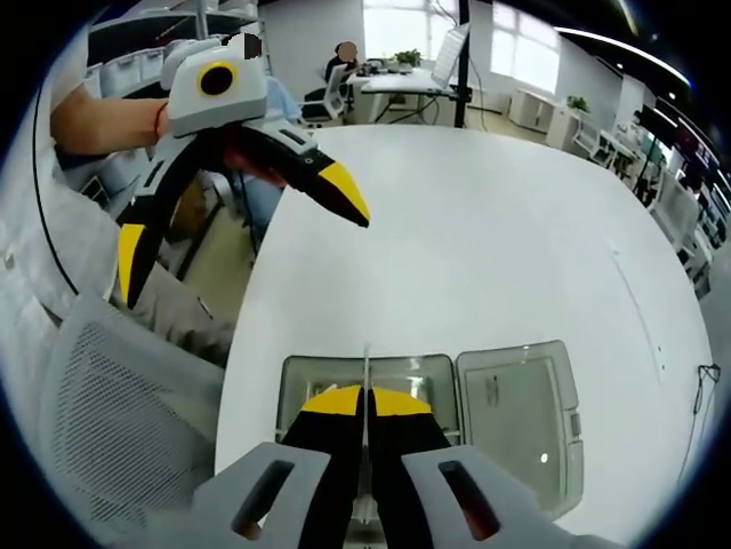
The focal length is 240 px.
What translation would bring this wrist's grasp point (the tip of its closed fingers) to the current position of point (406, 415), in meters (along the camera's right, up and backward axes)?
(0.011, 0.011, 0.046)

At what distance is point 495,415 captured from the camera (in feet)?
0.450

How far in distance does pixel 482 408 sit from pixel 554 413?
73 mm

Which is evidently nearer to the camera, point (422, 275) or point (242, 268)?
point (422, 275)

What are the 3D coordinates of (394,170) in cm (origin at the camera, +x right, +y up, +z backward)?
(4.9, 18.8, -38.7)

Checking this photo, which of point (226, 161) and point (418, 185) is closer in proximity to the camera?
point (226, 161)

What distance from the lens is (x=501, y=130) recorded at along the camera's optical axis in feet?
8.867

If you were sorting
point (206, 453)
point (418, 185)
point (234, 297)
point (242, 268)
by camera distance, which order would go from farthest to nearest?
point (242, 268), point (234, 297), point (418, 185), point (206, 453)

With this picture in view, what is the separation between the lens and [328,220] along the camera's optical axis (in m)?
0.311

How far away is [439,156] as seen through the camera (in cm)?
42.7

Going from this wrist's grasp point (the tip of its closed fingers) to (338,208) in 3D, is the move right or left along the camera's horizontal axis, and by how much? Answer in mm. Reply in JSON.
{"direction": "left", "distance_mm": 22}

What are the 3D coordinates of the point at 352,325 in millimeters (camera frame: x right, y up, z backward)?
(-13, -41, -218)

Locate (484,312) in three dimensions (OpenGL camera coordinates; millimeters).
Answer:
(117, -32, -217)

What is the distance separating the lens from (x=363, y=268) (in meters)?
0.259

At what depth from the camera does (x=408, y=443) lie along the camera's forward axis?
0.062 meters

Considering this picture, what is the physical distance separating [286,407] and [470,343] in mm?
162

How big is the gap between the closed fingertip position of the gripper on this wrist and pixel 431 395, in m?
0.069

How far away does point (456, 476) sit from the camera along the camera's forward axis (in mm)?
47

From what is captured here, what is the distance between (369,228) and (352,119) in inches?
105.43

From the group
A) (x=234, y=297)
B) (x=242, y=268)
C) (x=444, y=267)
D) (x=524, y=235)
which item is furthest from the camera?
(x=242, y=268)

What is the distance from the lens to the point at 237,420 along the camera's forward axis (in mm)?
163

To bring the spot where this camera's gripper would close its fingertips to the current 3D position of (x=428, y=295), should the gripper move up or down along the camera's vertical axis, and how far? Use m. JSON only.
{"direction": "up", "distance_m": 0.046}

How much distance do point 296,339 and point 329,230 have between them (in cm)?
14.7

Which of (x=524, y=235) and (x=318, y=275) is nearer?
(x=318, y=275)

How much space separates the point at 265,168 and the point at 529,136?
428.5 centimetres

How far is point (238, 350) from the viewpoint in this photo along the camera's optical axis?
205mm

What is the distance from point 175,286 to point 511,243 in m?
0.490
